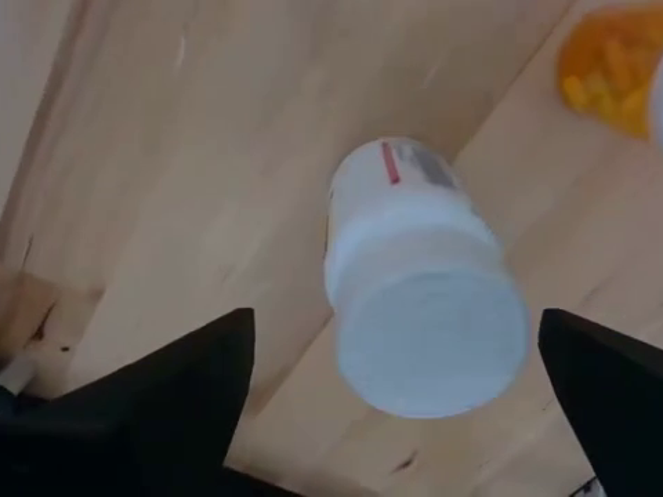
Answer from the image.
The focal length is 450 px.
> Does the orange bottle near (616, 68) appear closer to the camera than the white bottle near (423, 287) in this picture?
No.
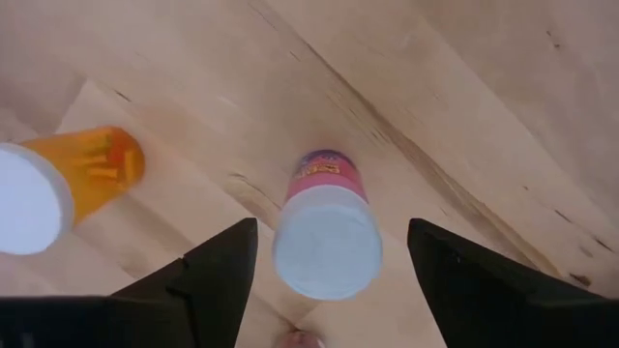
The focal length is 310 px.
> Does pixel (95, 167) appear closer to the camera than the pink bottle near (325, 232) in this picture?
No.
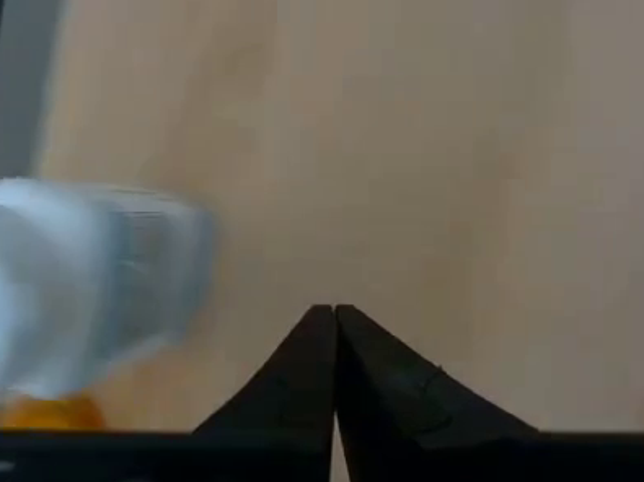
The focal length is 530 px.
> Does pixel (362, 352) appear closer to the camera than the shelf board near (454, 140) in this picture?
Yes.
